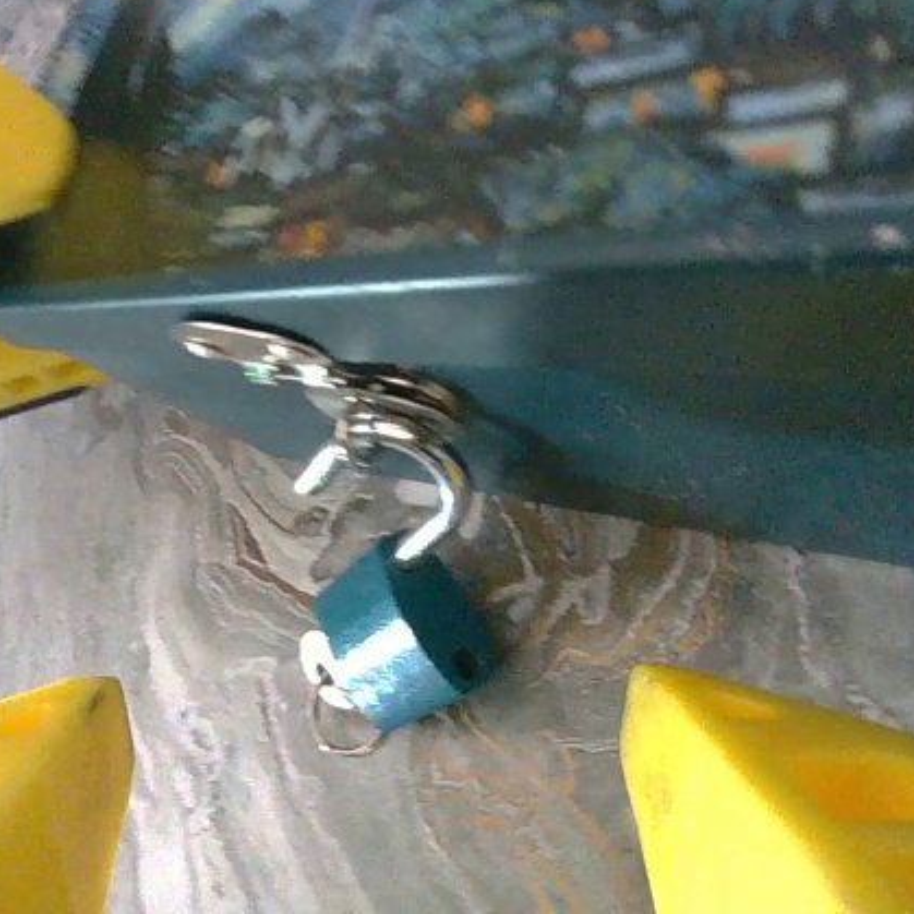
Question: Say whether the arm needs to shift left or right to align with the metal hasp at pixel (267, 358).
Answer: Left.

Question: Say whether the arm needs to shift left or right to align with the painted box at pixel (714, 457).
Answer: Right.

Question: how far till the fingertips are even with the painted box at pixel (714, 457)
(in inches)
Answer: 0.2 inches.

